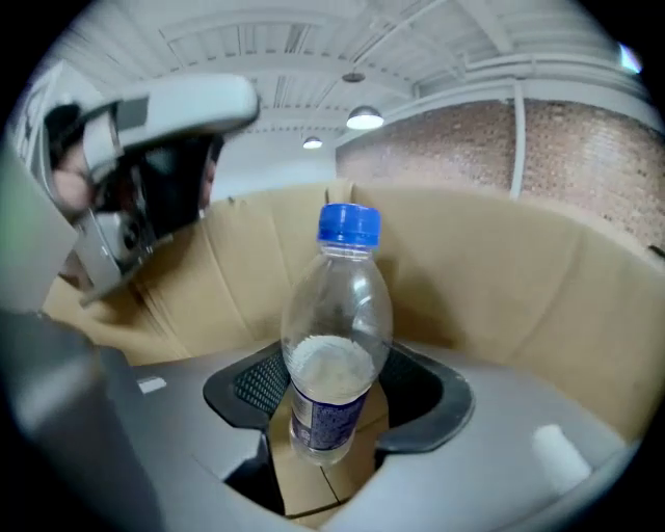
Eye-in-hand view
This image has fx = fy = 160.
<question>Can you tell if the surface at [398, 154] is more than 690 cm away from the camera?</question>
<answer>no</answer>
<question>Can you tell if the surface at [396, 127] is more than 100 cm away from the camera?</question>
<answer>yes</answer>
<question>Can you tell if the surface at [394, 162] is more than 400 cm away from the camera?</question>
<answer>no</answer>
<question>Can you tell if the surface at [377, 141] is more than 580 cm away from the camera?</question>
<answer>no</answer>
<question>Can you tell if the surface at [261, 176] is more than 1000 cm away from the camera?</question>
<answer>no</answer>
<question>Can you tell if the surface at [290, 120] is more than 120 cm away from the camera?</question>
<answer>yes</answer>
